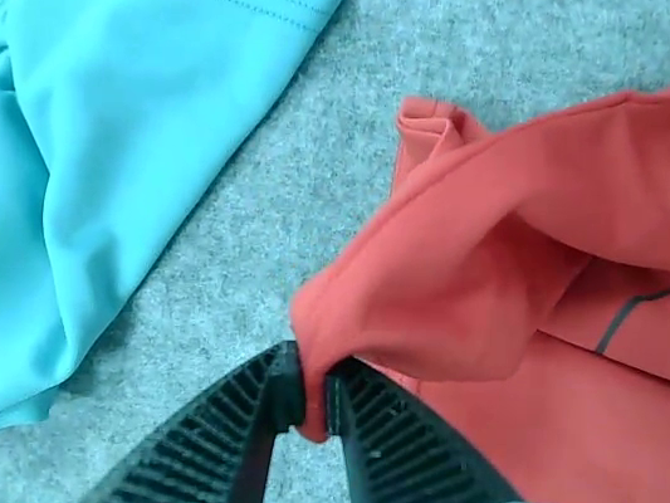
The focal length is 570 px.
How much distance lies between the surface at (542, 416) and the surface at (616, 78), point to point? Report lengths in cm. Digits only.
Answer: 11.7
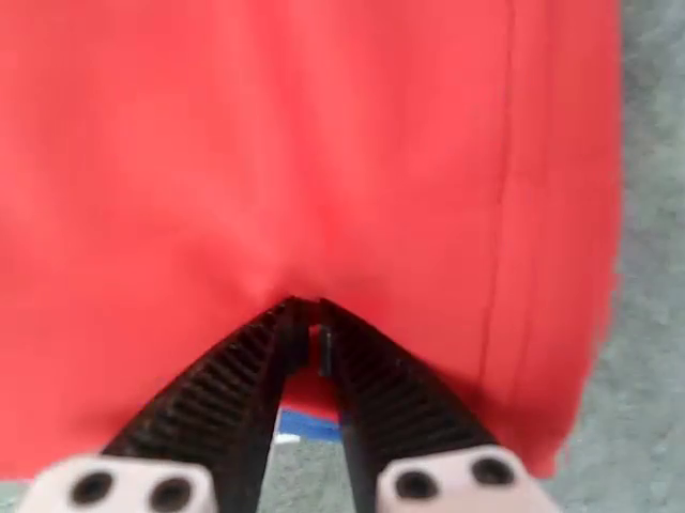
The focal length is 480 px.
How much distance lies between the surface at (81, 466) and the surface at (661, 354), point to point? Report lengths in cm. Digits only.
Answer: 21.7
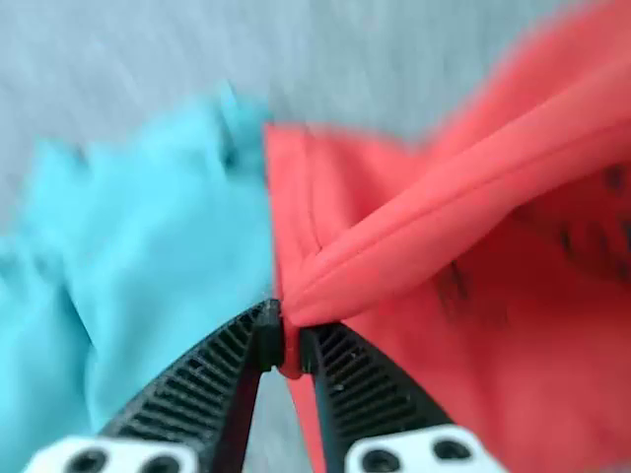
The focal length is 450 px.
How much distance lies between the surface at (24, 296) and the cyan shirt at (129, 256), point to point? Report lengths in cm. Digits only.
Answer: 5.0
